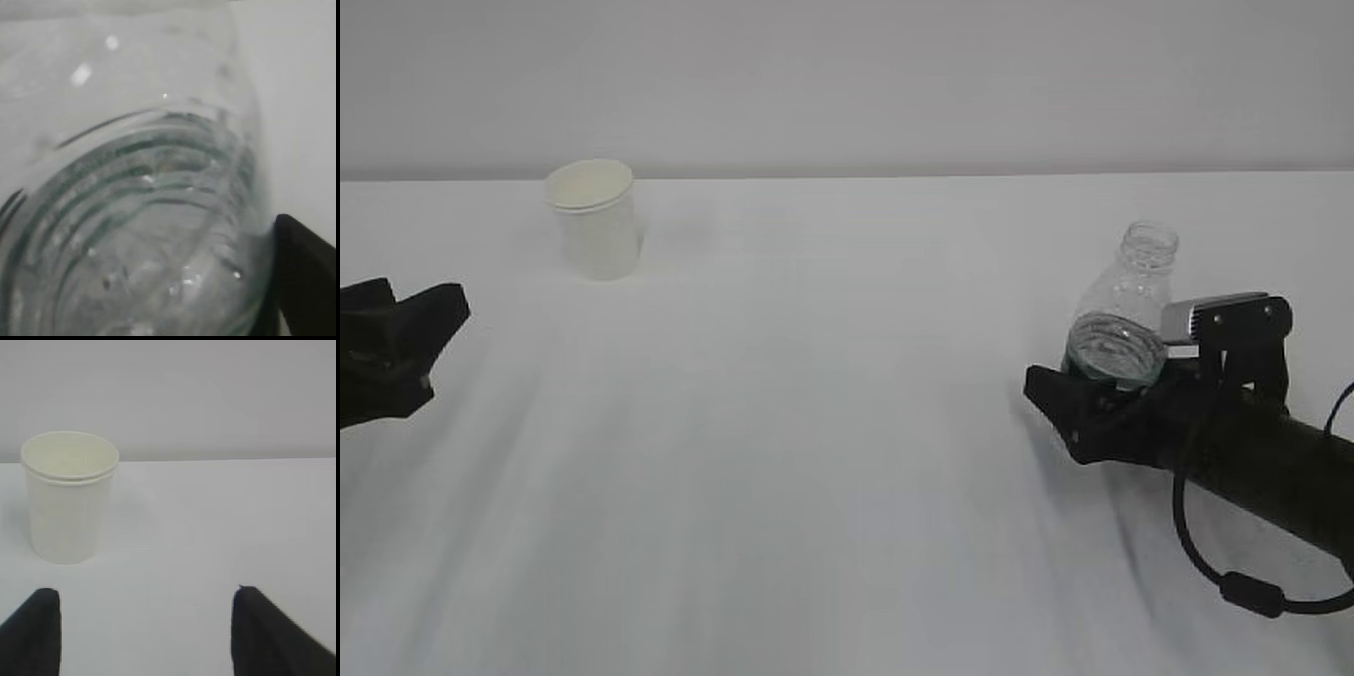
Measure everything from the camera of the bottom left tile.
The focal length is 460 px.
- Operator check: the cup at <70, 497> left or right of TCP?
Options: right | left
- left
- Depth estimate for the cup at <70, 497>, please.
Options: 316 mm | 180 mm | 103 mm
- 316 mm
